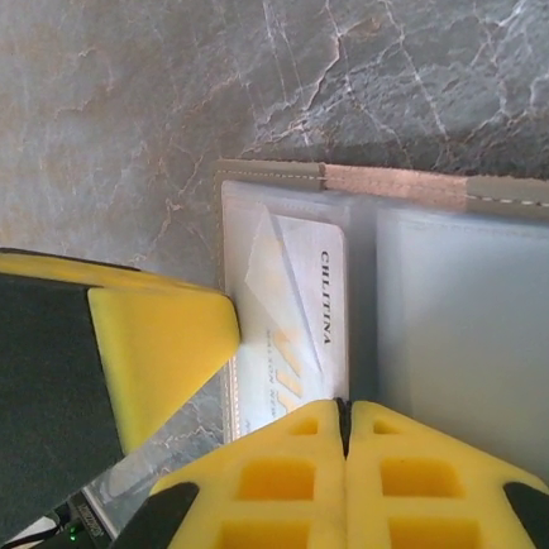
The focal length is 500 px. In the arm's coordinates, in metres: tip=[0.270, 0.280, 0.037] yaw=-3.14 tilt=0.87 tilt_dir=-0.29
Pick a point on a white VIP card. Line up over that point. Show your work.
White VIP card: at (289, 364)
Where the gripper would land: (421, 390)
Error right in the image ≈ -0.021 m
Error up in the image ≈ 0.005 m
Image right, in the arm's axes = (cos(yaw), sin(yaw)) = (cos(-3.14), sin(-3.14)) = (-1.000, -0.002)
Image up, in the arm's axes = (-sin(yaw), cos(yaw)) = (0.002, -1.000)
Move = error right · image right + error up · image up = -0.021 · (-1.000, -0.002) + 0.005 · (0.002, -1.000) = (0.021, -0.005) m
Target = tip + move = (0.270, 0.280) + (0.021, -0.005) = (0.291, 0.275) m
Length of the move = √(0.021² + (-0.005)²) = 0.022 m
Already lined up (within 0.02 m)? 0.022 ≥ 0.02, so no
